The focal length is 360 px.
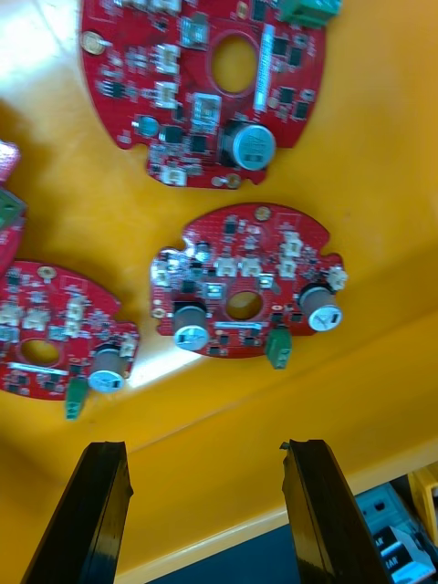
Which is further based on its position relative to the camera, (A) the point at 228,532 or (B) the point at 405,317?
(B) the point at 405,317

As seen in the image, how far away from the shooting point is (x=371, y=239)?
0.587ft

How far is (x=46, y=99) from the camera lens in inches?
5.30

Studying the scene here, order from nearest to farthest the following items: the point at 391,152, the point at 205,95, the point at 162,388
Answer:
the point at 205,95 → the point at 391,152 → the point at 162,388

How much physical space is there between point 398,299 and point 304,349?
2.29 inches

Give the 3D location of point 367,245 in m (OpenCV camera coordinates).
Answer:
(0.079, -0.019, 0.180)

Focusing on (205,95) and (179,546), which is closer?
(205,95)

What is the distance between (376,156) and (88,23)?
126 mm

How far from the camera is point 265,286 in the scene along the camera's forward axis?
0.171m

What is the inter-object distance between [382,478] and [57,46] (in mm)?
221

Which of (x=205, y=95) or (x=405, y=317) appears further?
(x=405, y=317)

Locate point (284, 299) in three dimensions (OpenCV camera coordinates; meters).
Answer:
(0.037, 0.008, 0.178)

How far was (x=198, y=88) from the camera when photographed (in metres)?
0.131

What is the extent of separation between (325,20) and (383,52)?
34mm

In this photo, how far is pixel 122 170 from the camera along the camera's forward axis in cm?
15.0

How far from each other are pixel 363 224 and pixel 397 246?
25 millimetres

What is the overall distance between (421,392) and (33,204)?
198mm

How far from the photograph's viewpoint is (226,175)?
14.9cm

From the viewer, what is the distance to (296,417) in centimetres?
19.4

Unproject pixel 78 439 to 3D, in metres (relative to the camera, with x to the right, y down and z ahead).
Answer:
(-0.081, 0.096, 0.218)

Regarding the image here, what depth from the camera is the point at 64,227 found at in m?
0.157

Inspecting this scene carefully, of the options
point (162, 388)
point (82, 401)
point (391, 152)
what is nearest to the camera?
point (391, 152)

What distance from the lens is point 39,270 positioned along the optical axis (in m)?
0.150
